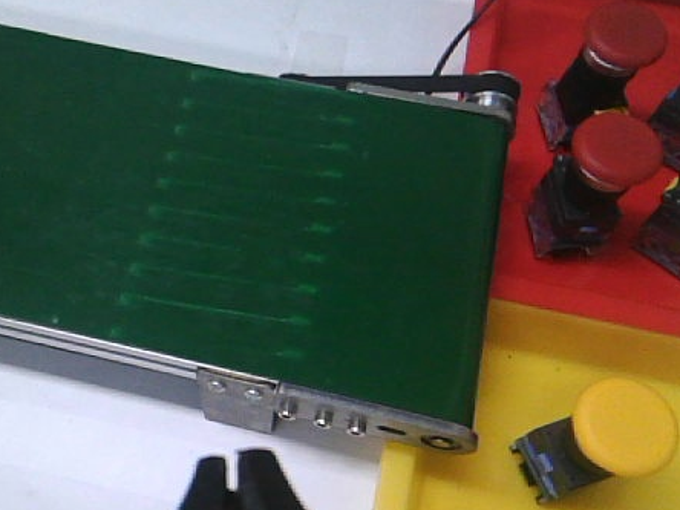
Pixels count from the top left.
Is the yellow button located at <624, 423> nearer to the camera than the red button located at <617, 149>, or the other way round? the yellow button
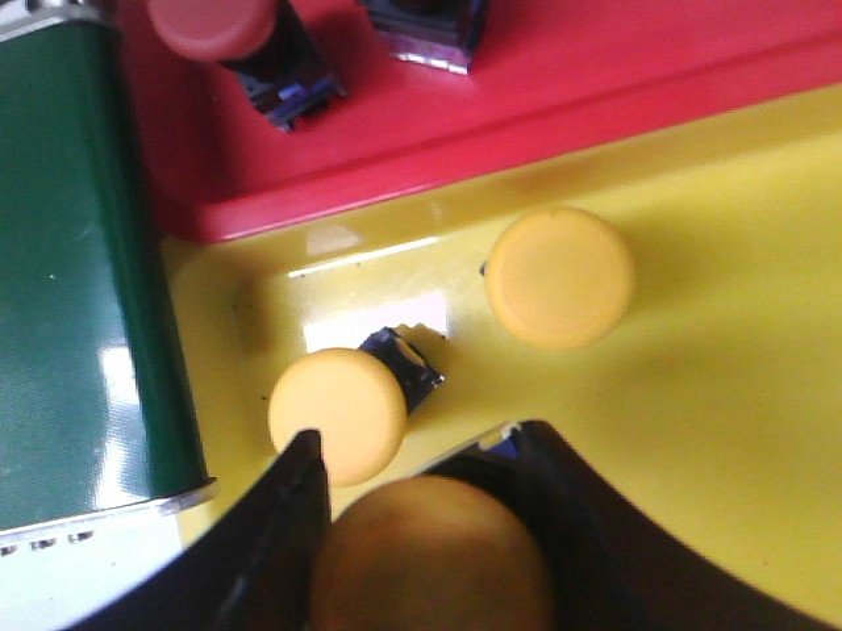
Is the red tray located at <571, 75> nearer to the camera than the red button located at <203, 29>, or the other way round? the red button
